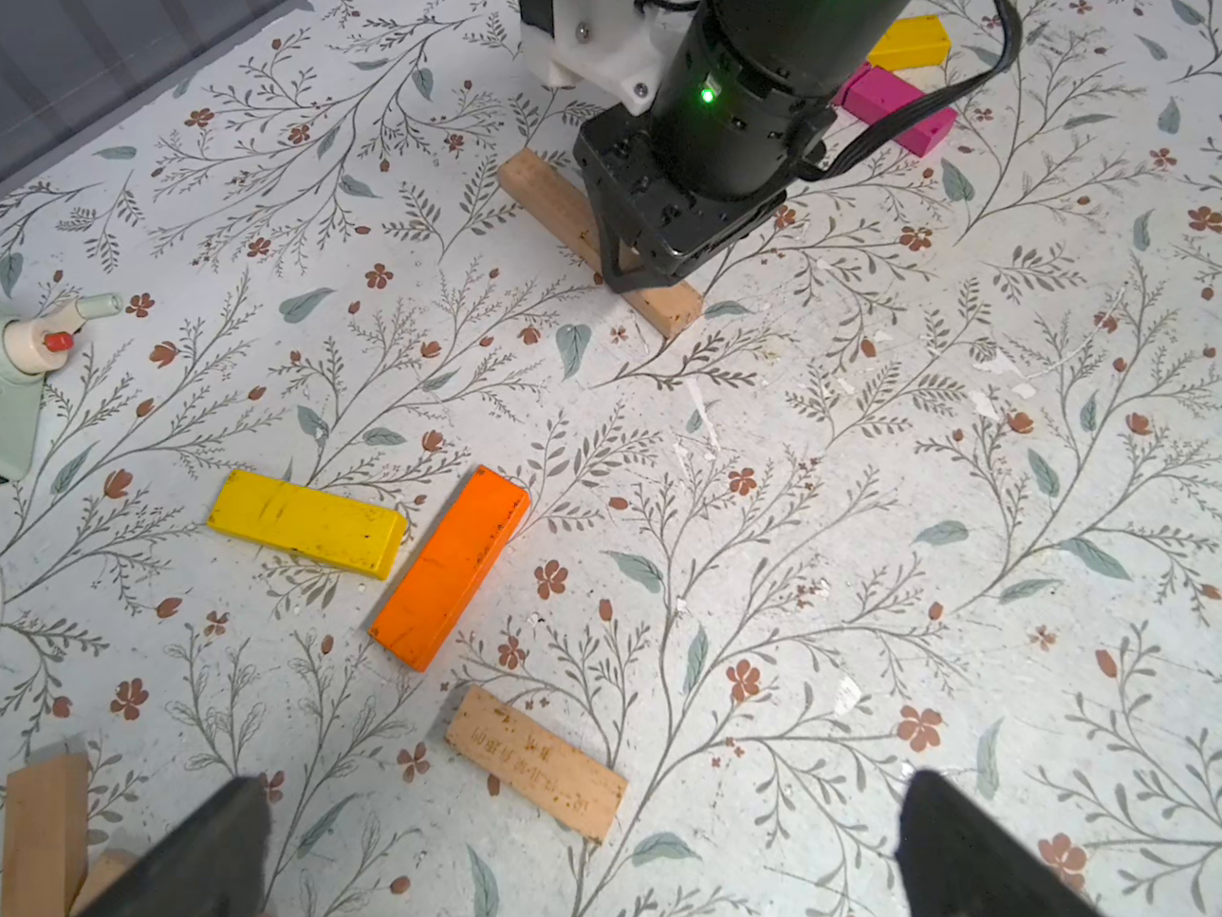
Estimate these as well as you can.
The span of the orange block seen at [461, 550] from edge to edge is 3.1 centimetres.
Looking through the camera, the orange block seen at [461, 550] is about 29.3 centimetres away.
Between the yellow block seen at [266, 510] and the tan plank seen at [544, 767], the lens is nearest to the tan plank.
